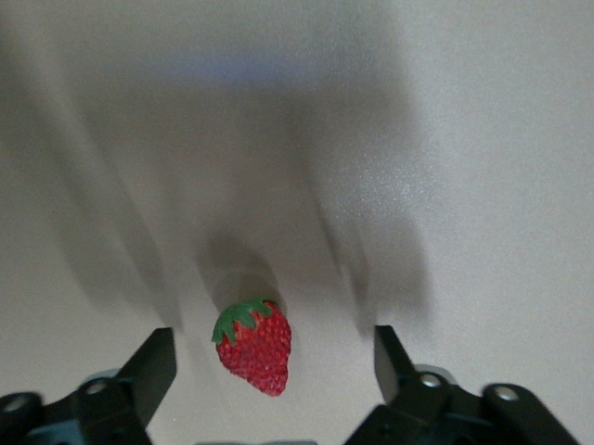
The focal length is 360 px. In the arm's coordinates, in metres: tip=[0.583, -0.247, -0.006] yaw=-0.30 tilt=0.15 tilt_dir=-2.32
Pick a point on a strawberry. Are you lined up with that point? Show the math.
Strawberry: pixel (252, 331)
Spot straight below the gripper: (275, 354)
Offset right in the picture ≈ -0.006 m
Offset up in the picture ≈ 0.024 m
Picture right, in the arm's axes = (cos(yaw), sin(yaw)) = (cos(-0.30), sin(-0.30)) = (0.955, -0.296)
Picture up, in the arm's axes = (-sin(yaw), cos(yaw)) = (0.296, 0.955)
Move = offset right × picture right + offset up × picture up = -0.006 × (0.955, -0.296) + 0.024 × (0.296, 0.955) = (0.001, 0.025) m
New position = tip + move = (0.583, -0.247) + (0.001, 0.025) = (0.584, -0.222) m
Distance to move = √(0.001² + 0.025²) = 0.025 m
Lined up (within 0.02 m)? 0.025 ≥ 0.02, so no
